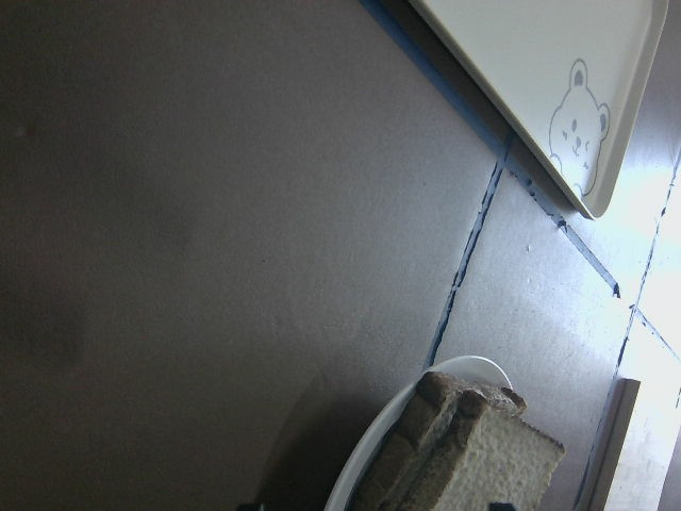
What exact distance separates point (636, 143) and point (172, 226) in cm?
50.6

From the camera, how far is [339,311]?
0.26 meters

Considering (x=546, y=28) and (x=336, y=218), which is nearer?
(x=336, y=218)

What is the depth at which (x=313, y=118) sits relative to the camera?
23.0cm

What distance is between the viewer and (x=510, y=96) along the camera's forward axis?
0.34 meters

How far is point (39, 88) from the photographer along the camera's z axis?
0.16m

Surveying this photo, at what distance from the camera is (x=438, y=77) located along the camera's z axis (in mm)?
286

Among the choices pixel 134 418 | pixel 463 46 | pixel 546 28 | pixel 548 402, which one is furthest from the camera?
pixel 548 402

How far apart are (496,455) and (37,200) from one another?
0.24 metres

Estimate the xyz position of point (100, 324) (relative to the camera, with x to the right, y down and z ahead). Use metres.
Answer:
(-0.087, 0.024, 0.180)

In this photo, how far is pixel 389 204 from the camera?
27.5 cm

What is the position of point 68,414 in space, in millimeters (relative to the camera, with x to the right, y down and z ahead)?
(-98, 56, 177)

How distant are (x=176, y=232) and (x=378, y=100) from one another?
126mm

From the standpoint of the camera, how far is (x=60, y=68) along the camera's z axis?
159mm

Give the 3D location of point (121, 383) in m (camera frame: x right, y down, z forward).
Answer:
(-0.084, 0.048, 0.189)

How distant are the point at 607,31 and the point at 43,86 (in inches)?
17.35

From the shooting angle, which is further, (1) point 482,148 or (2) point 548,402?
(2) point 548,402

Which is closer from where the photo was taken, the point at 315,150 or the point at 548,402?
the point at 315,150

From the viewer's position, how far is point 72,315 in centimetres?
17.3

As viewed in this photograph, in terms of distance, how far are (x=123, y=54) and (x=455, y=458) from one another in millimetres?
231

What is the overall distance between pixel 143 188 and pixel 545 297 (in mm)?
354

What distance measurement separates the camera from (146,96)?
17.8cm

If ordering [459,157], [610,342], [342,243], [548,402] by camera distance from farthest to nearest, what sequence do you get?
1. [610,342]
2. [548,402]
3. [459,157]
4. [342,243]
